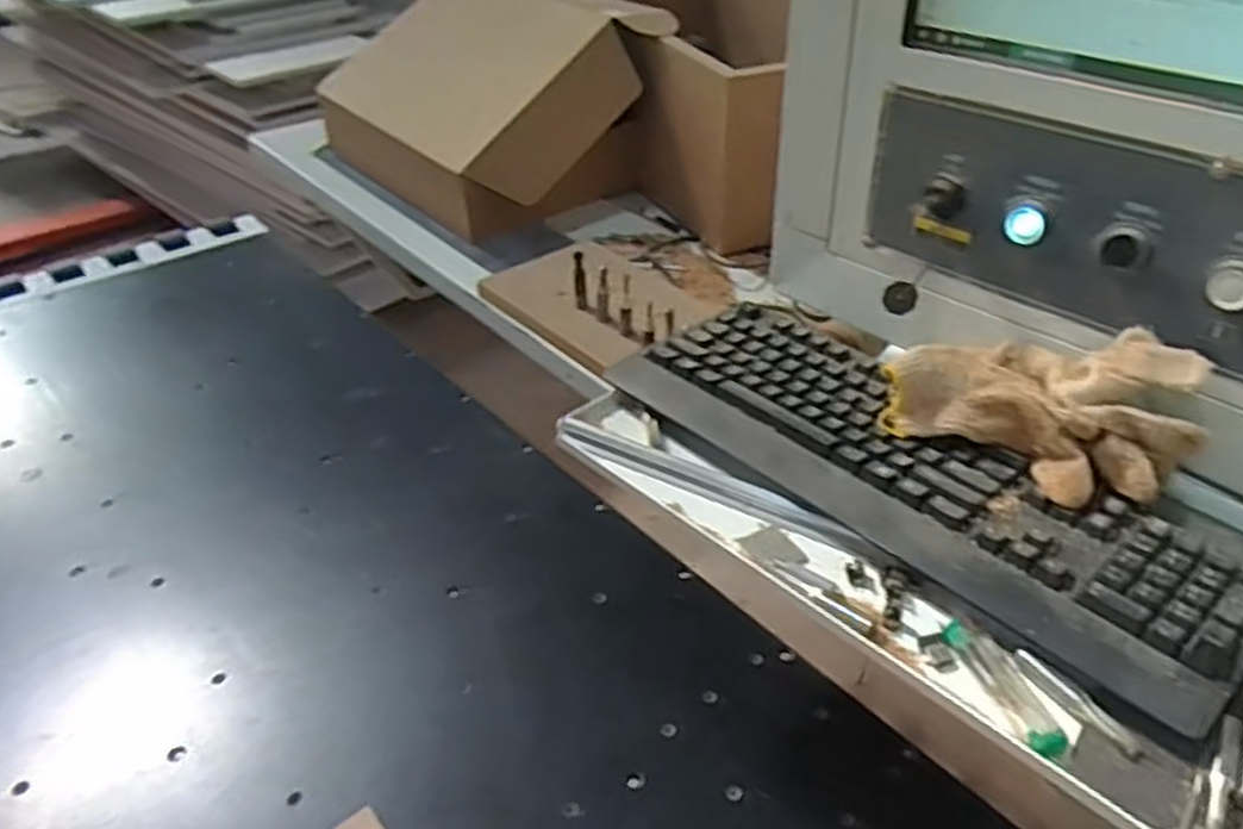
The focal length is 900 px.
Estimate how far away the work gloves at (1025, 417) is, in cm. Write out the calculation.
Edges: (886, 399), (1207, 377)
Actual size ≈ 21.1 cm
Size in pixels = √((1207 − 886)² + (399 − 377)²) = 322 px
Distance from the camera = focal length × actual size / size in pixels = 900 × 21.1 / 322 = 59.0 cm
